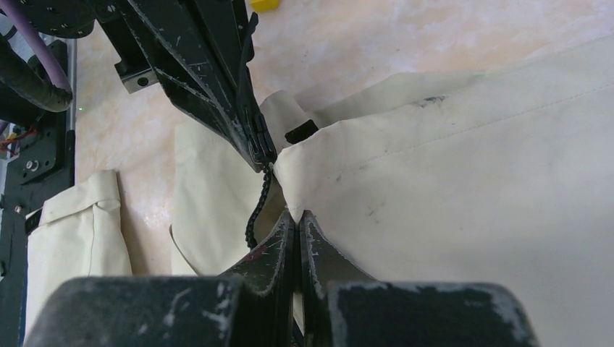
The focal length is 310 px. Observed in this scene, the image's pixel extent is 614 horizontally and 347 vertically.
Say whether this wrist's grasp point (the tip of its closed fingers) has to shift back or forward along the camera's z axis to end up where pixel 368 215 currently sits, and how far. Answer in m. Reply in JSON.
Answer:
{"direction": "forward", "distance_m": 0.040}

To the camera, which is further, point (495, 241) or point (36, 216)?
point (36, 216)

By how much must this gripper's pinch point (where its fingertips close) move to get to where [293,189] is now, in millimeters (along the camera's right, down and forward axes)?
(-3, -14, 0)

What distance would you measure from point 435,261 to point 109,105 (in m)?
0.39

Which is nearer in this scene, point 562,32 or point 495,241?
point 495,241

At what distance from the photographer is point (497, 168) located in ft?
0.58

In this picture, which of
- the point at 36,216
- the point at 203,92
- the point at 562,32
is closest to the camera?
the point at 203,92

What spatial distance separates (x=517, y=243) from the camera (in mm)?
166

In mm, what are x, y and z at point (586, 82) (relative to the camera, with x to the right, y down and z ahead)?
(157, -52, 174)

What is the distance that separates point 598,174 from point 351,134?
0.428 feet

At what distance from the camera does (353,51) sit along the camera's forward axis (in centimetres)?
25.5

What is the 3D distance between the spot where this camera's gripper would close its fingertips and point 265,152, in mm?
36

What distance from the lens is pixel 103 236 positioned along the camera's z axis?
0.29 m

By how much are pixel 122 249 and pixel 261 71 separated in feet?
0.68

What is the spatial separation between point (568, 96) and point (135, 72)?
0.800ft

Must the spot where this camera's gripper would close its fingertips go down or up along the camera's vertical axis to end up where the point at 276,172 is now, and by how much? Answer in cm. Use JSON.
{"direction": "up", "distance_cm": 2.2}

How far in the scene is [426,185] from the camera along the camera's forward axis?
0.19m

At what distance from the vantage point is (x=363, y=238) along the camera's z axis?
0.19m

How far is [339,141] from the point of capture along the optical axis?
7.31 inches

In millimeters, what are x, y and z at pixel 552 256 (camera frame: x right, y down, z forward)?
(126, 42, 160)

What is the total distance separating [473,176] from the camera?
180mm

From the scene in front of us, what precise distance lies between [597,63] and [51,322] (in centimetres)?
25.0

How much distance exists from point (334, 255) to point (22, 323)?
390 millimetres

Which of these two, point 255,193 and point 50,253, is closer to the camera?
point 255,193

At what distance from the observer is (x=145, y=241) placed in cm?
29.2

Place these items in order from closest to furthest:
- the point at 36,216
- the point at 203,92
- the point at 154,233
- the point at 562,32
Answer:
the point at 203,92 < the point at 562,32 < the point at 154,233 < the point at 36,216

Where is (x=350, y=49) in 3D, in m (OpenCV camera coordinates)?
(0.036, -0.104, 0.256)
